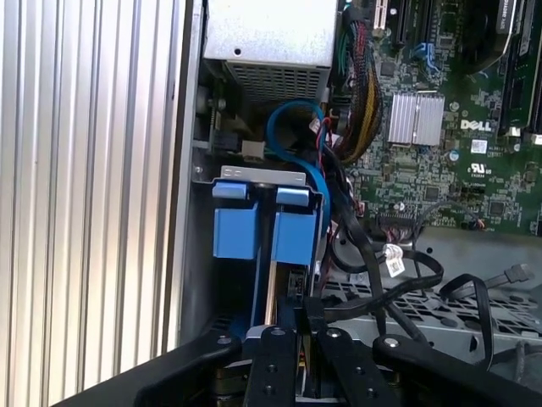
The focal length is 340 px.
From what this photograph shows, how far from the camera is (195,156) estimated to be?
6.69 inches

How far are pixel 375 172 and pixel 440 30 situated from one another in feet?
0.44

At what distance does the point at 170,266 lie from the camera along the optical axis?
16.8 centimetres

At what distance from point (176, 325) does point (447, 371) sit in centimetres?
12.8

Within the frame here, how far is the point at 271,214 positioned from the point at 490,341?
166mm

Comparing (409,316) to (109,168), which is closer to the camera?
(409,316)

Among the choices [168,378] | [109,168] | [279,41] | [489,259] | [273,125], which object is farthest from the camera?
[109,168]

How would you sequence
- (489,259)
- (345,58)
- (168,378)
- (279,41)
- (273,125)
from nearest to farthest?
1. (168,378)
2. (279,41)
3. (273,125)
4. (345,58)
5. (489,259)

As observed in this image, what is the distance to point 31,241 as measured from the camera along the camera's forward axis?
356 mm

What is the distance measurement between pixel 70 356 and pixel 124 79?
30.3cm

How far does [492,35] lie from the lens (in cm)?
22.7

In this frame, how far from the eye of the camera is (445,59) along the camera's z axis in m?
0.29

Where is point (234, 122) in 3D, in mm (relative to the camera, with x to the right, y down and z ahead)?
(-23, -52, 206)

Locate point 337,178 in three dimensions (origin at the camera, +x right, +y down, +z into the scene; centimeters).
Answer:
(4.5, -2.0, 23.1)

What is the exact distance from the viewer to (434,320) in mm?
238

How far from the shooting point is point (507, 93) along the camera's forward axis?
0.28 meters

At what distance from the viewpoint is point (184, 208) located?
167 mm

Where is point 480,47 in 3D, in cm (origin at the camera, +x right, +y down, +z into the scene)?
(15.1, -11.6, 24.0)

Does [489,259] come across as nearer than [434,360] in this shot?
No

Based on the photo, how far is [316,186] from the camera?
215 millimetres

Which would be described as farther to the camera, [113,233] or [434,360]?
[113,233]

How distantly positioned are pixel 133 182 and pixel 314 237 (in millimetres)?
242

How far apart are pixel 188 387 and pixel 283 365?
28mm
